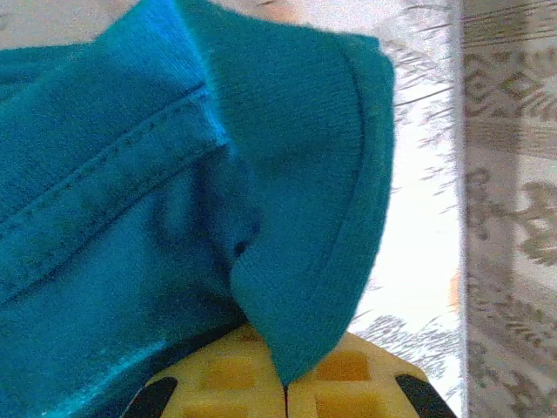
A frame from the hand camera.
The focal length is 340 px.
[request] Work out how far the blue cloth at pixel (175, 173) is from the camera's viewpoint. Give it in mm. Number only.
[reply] 78
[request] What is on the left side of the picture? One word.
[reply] Cloth
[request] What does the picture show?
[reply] A gripper with yellow fingers holds a folded blue cloth over a light patterned surface.
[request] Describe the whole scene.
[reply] Yellow gripper fingers at the bottom edge are pinching a teal-blue piece of fabric with a stitched hem. Behind it is a pale surface with faint grey markings. Along the right side runs a strip with a grey-brown and whitish ornamental pattern.
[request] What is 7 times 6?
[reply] It's 42
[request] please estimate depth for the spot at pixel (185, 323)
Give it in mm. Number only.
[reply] 79
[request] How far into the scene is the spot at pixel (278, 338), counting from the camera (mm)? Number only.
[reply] 66
